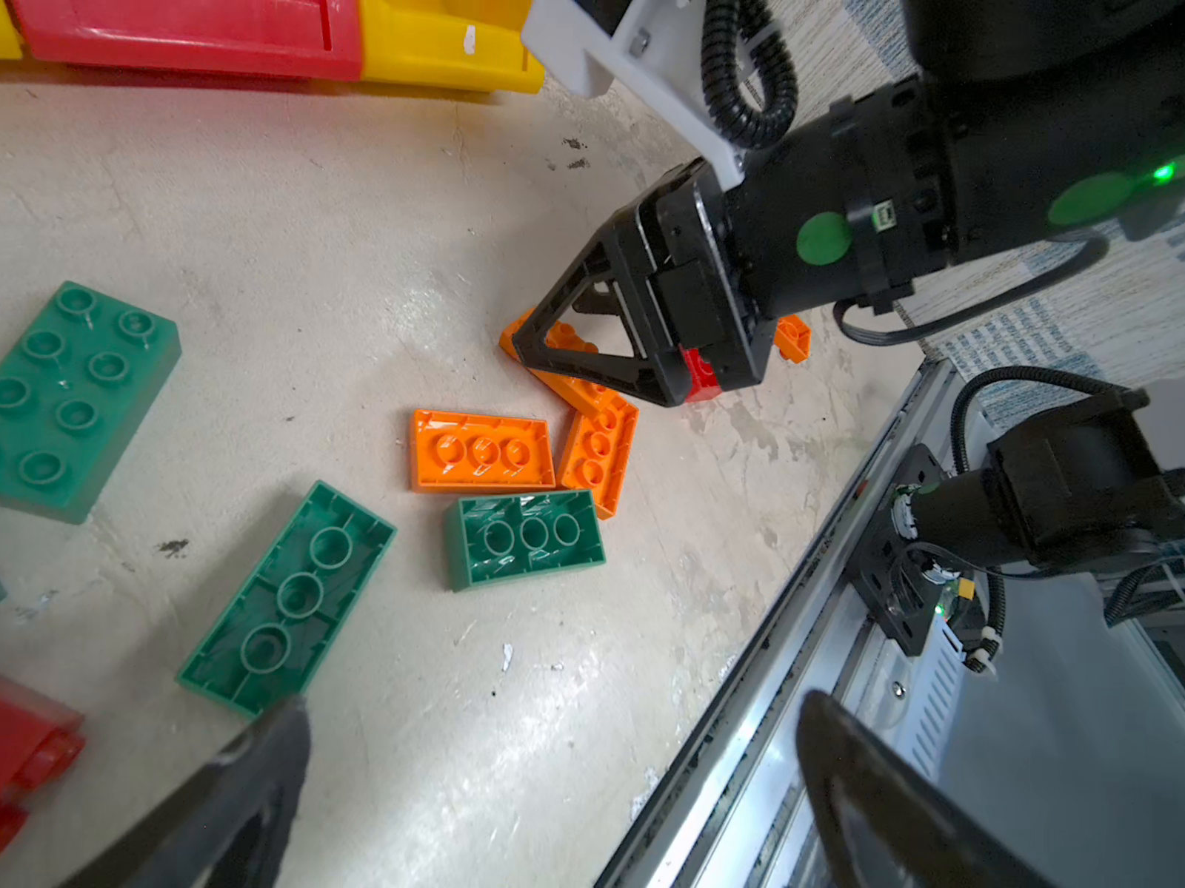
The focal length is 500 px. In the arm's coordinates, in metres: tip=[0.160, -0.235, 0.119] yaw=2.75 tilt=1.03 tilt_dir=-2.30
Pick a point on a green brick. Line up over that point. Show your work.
Green brick: pixel (29, 451)
Spot straight below the gripper: (400, 713)
Gap right in the image ~ -0.117 m
Gap up in the image ~ 0.062 m
Image right, in the arm's axes = (cos(yaw), sin(yaw)) = (cos(2.75), sin(2.75)) = (-0.924, 0.382)
Image up, in the arm's axes = (-sin(yaw), cos(yaw)) = (-0.382, -0.924)
Move = gap right * image right + gap up * image up = -0.117 * (-0.924, 0.382) + 0.062 * (-0.382, -0.924) = (0.084, -0.102) m
Goal = tip + move = (0.160, -0.235) + (0.084, -0.102) = (0.244, -0.337) m
Distance to move = sqrt(0.084**2 + (-0.102)**2) = 0.132 m
Lined up before moving (within 0.02 m)? 0.132 >= 0.02, so no
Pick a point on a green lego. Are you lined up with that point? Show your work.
Green lego: pixel (523, 534)
Spot straight below the gripper: (400, 713)
Gap right in the image ~ 0.041 m
Gap up in the image ~ 0.063 m
Image right, in the arm's axes = (cos(yaw), sin(yaw)) = (cos(2.75), sin(2.75)) = (-0.924, 0.382)
Image up, in the arm's axes = (-sin(yaw), cos(yaw)) = (-0.382, -0.924)
Move = gap right * image right + gap up * image up = 0.041 * (-0.924, 0.382) + 0.063 * (-0.382, -0.924) = (-0.062, -0.043) m
Goal = tip + move = (0.160, -0.235) + (-0.062, -0.043) = (0.098, -0.278) m
Distance to move = sqrt((-0.062)**2 + (-0.043)**2) = 0.075 m
Lined up (within 0.02 m)? 0.075 >= 0.02, so no
